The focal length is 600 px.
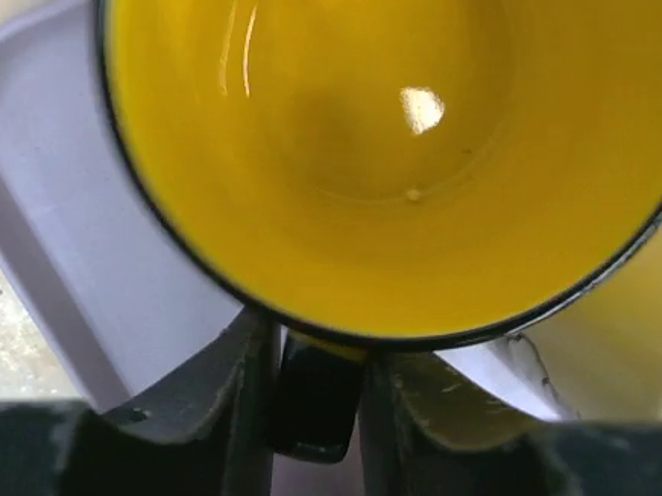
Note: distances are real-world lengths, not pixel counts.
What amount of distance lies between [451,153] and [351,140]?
0.024 metres

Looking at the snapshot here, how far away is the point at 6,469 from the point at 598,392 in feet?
0.384

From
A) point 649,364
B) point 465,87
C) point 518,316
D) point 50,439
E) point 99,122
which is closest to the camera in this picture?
point 50,439

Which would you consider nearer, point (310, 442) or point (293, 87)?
point (310, 442)

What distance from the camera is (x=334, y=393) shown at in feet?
0.375

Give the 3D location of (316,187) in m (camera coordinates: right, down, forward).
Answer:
(-0.004, -0.015, 0.146)

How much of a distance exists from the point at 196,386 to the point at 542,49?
3.54 inches

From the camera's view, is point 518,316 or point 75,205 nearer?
point 518,316

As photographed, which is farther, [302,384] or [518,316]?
[302,384]

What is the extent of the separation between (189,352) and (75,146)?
0.070m

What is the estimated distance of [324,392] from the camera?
0.374 ft

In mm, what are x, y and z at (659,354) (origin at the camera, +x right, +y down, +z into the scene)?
(60, 19, 109)

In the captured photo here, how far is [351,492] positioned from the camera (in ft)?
0.703

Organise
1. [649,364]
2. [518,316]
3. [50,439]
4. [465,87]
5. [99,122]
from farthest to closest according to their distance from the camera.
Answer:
1. [99,122]
2. [465,87]
3. [649,364]
4. [518,316]
5. [50,439]

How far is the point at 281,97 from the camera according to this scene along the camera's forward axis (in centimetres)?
14.1

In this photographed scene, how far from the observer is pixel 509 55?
0.412 feet

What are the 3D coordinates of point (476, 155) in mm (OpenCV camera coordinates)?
(33, -21, 136)

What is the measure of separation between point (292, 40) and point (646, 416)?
0.108 metres

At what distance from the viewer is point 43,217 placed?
6.31 inches

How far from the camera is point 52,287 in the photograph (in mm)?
167

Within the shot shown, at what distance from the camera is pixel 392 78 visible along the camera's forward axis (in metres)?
0.140

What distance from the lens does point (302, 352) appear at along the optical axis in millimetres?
112

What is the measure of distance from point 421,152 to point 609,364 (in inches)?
2.43
